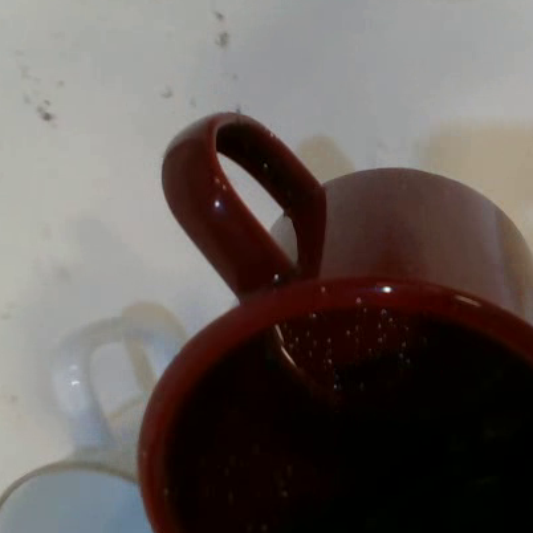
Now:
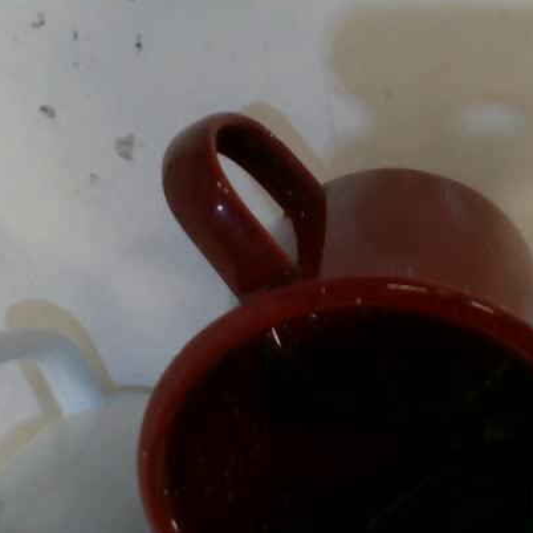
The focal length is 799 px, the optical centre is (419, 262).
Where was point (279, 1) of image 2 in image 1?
[338, 75]
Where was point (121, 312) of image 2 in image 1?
[207, 309]
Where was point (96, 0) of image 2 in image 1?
[207, 74]
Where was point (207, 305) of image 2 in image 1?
hidden
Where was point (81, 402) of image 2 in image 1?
hidden
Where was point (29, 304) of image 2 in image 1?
[139, 302]
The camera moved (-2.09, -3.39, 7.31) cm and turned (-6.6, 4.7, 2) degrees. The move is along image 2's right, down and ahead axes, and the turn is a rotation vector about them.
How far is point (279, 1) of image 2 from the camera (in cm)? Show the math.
Same point in image 1: (338, 75)
Lens distortion: small
With the camera's turn undone = (338, 75) rotated by (6.6, -4.7, -2) degrees = (259, -24)
Disparity in y = -24 − 1 = -25 px
Pixels from centre = -24 − 262 = -286 px
Depth = (focal length × move down − pixels from centre × move ahead) / disparity = (799 × (-3.39) − (-286) × 7.31) / (-25) = (-2708.61 − (-2090.66)) / (-25) = -617.95 / (-25) = 24.7 cm
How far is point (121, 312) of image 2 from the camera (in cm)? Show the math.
Same point in image 1: (207, 309)
Lens distortion: small
With the camera's turn undone = (207, 309) rotated by (6.6, -4.7, -2) degrees = (135, 226)
Disparity in y = 226 − 312 = -86 px
Pixels from centre = 226 − 262 = -36 px
Depth = (focal length × move down − pixels from centre × move ahead) / disparity = (799 × (-3.39) − (-36) × 7.31) / (-86) = (-2708.61 − (-263.16)) / (-86) = -2445.45 / (-86) = 28.4 cm
